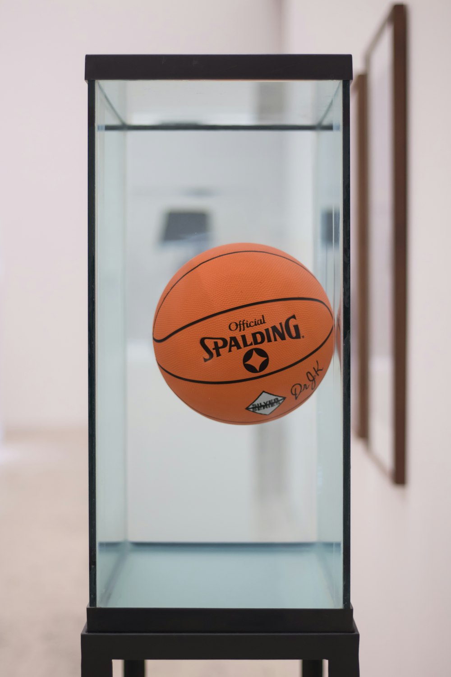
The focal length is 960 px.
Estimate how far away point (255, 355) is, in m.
1.197
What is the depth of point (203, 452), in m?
1.453
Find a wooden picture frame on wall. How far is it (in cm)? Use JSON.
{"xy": [359, 260], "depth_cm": 210.7}
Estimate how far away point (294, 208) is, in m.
1.524
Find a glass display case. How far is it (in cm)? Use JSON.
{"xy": [147, 441], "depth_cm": 145.1}
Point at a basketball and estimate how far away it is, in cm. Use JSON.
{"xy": [243, 334], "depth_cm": 119.5}
